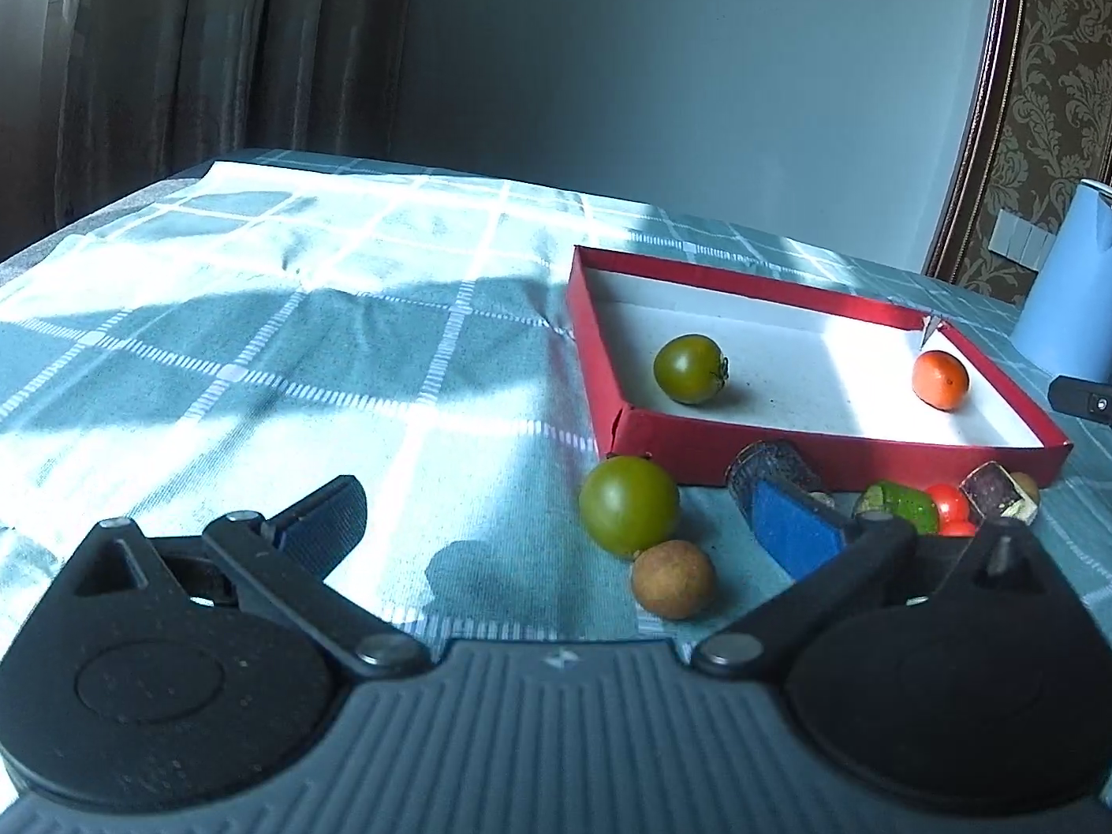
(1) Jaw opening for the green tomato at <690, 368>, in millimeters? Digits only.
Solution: 36
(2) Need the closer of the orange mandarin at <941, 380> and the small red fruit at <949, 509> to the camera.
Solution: small red fruit
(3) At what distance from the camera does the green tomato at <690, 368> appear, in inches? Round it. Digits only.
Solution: 11
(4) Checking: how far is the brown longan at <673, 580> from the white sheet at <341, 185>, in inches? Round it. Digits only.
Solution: 19
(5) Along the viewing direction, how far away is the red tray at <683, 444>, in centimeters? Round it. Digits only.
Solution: 22
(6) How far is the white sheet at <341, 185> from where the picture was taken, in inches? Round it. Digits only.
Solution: 20
